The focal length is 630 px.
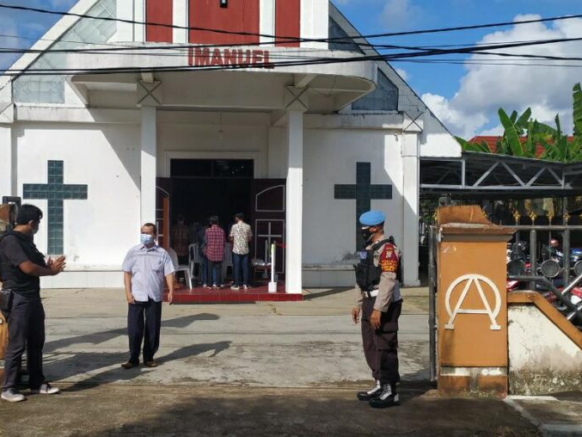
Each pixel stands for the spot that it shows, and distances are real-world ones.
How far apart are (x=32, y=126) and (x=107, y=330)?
6.86 m

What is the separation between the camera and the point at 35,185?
45.8 ft

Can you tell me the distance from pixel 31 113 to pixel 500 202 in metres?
20.9

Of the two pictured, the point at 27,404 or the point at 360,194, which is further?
the point at 360,194

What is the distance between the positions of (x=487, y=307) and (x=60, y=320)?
6834 mm

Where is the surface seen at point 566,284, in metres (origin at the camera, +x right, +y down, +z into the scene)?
(2.85, 0.68, 6.56)

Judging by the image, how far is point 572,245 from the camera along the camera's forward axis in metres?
16.9

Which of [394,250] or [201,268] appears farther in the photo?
[201,268]

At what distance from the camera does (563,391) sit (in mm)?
6223

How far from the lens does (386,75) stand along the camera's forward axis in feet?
49.9

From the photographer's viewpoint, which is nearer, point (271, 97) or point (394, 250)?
point (394, 250)

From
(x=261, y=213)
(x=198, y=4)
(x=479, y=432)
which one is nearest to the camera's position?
(x=479, y=432)

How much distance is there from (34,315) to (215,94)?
7813 millimetres

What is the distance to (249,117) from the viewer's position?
583 inches

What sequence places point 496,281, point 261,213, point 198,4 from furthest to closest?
point 261,213 → point 198,4 → point 496,281

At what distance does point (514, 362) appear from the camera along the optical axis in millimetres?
6215

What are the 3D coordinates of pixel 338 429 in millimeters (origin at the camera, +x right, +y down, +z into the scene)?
(387, 1731, 5148)

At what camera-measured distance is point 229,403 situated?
573cm

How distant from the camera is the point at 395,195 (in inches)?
589

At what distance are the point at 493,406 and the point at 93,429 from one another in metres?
3.58

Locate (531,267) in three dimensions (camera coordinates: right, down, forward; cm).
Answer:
(249, 50, 657)

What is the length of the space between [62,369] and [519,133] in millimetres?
21163

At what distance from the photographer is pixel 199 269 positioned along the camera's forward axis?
14.2 meters
